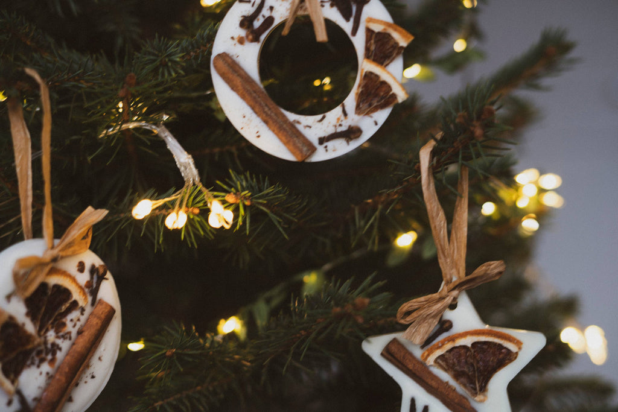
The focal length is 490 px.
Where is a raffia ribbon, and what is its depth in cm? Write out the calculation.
Location: (23, 166)
Edges: (28, 68), (41, 281)
Span in the image = sqrt((41 - 28)^2 + (281 - 68)^2) = 213 px
Actual span ≈ 9.9 cm
Depth = focal length * actual span / span in the image = 490 * 9.9 / 213 = 22.8 cm
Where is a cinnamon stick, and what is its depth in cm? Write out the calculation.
Location: (263, 105)
Edges: (216, 55), (309, 155)
Span in the image = sqrt((309 - 216)^2 + (155 - 55)^2) = 137 px
Actual span ≈ 7.3 cm
Depth = focal length * actual span / span in the image = 490 * 7.3 / 137 = 26.1 cm
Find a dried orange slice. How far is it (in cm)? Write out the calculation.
Location: (474, 358)
Edges: (427, 364), (518, 351)
Span in the image = sqrt((518 - 427)^2 + (364 - 351)^2) = 92 px
Actual span ≈ 4.7 cm
Depth = focal length * actual span / span in the image = 490 * 4.7 / 92 = 25.0 cm
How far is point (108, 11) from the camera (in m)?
0.314
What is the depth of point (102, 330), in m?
0.236
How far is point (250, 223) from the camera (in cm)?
29.3
